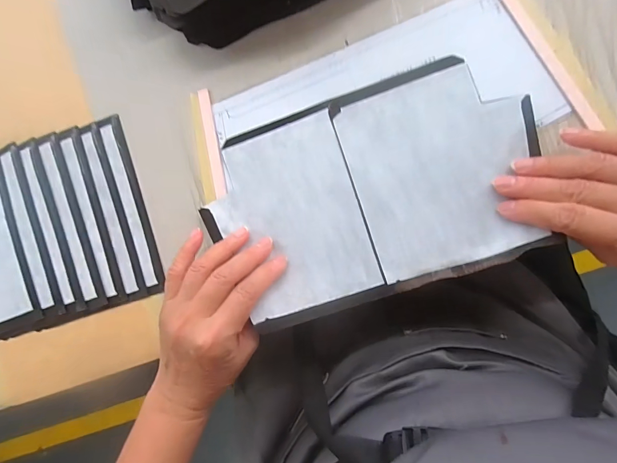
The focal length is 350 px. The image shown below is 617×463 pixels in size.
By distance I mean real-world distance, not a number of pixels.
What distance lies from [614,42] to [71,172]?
47.2 centimetres

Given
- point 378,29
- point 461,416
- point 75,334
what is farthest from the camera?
point 75,334

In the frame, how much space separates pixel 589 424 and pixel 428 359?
0.12 meters

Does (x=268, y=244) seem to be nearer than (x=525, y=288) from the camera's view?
Yes

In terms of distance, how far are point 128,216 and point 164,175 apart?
52 mm

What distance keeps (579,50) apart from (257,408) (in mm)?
450

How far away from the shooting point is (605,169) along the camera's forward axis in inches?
9.29

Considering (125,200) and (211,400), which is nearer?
(211,400)

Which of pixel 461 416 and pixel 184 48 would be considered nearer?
pixel 461 416

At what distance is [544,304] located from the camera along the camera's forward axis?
374 mm

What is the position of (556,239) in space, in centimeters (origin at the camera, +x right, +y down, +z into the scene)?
(17.8, 0.5, 25.2)

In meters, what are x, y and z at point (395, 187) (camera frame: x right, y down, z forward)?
(0.072, -0.037, 0.292)

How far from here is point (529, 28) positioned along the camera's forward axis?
27.9 cm

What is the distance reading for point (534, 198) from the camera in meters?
0.25

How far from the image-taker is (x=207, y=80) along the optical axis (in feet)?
1.04

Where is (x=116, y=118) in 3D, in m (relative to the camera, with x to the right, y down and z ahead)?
(-0.178, -0.105, 0.329)

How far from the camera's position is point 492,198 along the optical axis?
279mm

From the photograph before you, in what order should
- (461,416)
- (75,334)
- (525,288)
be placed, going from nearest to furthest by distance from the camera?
(461,416) < (75,334) < (525,288)

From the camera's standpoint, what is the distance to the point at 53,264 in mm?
332

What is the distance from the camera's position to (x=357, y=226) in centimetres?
29.7

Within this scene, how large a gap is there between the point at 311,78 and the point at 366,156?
0.276 ft

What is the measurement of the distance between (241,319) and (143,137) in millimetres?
193

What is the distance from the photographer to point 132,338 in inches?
12.96
